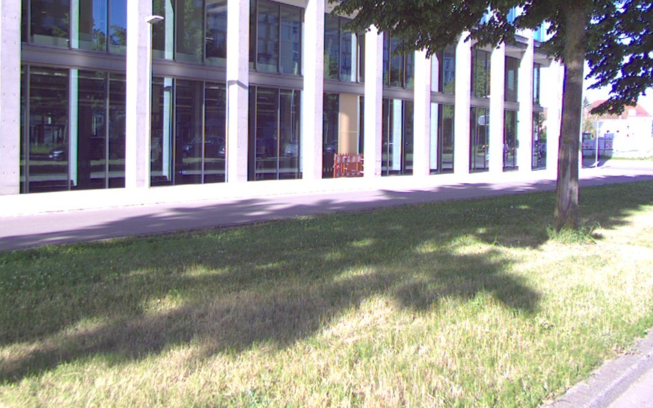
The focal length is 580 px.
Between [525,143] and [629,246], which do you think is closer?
[629,246]

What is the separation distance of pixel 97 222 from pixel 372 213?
214 inches

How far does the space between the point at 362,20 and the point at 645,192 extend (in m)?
13.1

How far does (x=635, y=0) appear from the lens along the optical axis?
58.0 feet

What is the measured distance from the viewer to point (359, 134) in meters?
29.2

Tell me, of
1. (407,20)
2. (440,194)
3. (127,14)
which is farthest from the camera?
(440,194)

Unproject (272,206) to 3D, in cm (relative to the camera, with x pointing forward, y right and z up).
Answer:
(1267, -119, -6)

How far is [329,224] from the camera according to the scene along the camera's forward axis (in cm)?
1023

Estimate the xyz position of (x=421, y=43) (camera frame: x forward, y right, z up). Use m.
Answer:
(10.65, 1.67, 2.78)

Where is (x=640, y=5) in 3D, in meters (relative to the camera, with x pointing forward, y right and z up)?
(17.80, 8.73, 5.46)

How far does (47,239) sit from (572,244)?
24.4 feet

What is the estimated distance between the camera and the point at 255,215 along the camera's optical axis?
37.4 feet

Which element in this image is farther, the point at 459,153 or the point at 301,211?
the point at 459,153

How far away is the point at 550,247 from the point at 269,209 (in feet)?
17.9

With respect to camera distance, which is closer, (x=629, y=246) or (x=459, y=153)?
(x=629, y=246)

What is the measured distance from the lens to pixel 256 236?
897cm

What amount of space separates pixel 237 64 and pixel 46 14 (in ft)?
41.7

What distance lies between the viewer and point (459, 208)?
525 inches

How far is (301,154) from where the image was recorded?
23.6m

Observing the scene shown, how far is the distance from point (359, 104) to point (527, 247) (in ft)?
69.4

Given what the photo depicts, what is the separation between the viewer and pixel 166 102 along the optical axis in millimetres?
20620

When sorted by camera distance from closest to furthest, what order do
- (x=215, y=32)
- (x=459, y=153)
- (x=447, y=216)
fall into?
(x=447, y=216), (x=459, y=153), (x=215, y=32)

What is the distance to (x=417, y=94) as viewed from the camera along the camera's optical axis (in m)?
26.9
